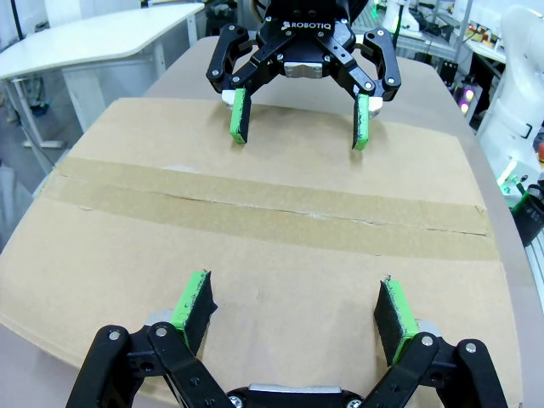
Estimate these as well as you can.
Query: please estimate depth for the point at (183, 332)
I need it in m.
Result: The depth is 0.103 metres.
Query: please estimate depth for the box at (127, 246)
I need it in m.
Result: The depth is 0.176 metres.
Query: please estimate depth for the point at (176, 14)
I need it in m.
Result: The depth is 0.928 metres.
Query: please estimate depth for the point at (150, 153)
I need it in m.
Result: The depth is 0.231 metres.
